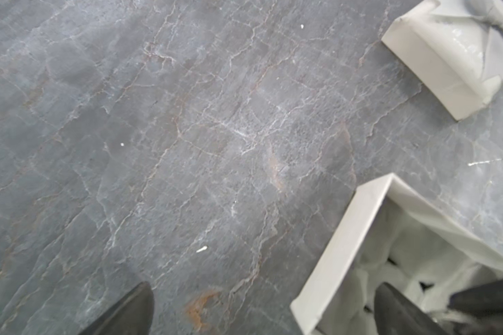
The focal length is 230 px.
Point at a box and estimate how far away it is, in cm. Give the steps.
Pixel: (438, 45)
Edge pixels: (411, 9), (493, 96)
Span in the image = √((493 - 411)² + (96 - 9)²) = 120 px
True span ≈ 6.9 cm
Distance = focal length × true span / span in the image = 230 × 6.9 / 120 = 13.2 cm
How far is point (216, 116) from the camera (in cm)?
14.0
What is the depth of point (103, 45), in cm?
14.6
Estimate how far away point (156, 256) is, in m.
0.12
